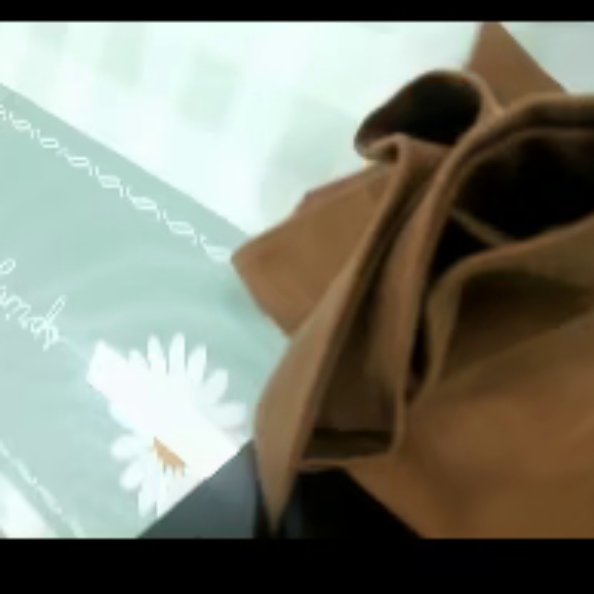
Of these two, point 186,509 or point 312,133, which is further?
point 312,133

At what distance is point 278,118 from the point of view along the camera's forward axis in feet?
1.29

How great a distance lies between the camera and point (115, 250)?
483 mm

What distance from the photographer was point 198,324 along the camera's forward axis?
0.44 metres

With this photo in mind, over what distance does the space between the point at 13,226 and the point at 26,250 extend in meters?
0.03

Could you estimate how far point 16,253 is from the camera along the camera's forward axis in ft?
1.81

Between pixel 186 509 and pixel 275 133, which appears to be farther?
pixel 275 133

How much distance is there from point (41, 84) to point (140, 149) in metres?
0.12

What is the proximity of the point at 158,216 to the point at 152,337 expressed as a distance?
0.08 m

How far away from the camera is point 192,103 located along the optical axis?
1.418 ft

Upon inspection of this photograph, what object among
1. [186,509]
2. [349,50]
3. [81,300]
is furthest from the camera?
[81,300]

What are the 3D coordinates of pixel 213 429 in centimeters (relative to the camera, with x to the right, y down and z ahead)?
(-5.2, 8.3, 43.8)

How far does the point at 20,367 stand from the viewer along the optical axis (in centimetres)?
55.7

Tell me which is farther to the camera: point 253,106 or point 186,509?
point 253,106

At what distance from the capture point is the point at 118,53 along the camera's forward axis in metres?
0.47

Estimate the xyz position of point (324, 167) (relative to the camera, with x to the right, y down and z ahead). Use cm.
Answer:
(1.5, -6.8, 37.6)

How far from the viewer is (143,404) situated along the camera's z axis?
0.48 m

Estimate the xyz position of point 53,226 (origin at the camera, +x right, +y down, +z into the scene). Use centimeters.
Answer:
(-18.2, -5.3, 52.3)

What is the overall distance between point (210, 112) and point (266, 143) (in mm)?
48

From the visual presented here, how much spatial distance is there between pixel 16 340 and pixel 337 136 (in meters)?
0.33

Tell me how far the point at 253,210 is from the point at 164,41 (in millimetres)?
129

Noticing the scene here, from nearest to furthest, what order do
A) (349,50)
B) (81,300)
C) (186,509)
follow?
(186,509) → (349,50) → (81,300)

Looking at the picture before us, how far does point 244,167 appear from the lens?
410 mm
